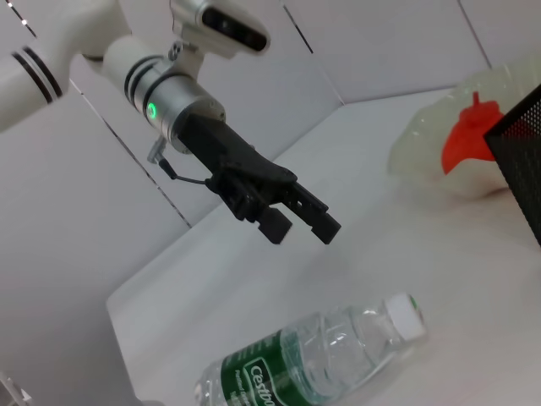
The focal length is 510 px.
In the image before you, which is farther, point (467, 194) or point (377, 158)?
point (377, 158)

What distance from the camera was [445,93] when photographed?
76.8 cm

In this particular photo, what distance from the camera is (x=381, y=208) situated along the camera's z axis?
0.583 m

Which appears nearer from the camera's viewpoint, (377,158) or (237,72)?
(377,158)

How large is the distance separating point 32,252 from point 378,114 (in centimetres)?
62.9

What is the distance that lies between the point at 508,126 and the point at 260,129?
0.696m

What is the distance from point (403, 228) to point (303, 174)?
1.121 ft

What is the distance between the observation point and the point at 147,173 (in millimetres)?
932

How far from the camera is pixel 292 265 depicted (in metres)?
0.596

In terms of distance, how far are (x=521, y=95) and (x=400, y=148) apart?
137 mm

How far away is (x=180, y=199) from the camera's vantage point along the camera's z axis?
958mm

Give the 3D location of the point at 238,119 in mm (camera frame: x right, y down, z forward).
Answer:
(-72, -163, 986)

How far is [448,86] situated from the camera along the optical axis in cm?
77.7

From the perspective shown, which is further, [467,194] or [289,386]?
[467,194]

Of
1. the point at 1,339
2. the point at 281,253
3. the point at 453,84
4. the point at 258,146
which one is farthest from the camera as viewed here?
the point at 258,146

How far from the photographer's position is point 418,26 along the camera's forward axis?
743 mm

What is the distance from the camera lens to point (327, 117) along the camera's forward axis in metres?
1.054

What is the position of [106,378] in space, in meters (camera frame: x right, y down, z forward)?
(-0.313, 0.321, 0.951)

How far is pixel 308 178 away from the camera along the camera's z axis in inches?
31.90

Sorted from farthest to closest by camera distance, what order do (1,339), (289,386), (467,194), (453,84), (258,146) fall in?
(258,146)
(1,339)
(453,84)
(467,194)
(289,386)

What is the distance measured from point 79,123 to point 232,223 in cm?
31.2

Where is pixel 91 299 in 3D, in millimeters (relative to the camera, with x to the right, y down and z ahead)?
(-329, 169, 921)

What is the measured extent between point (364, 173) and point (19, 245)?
585 millimetres
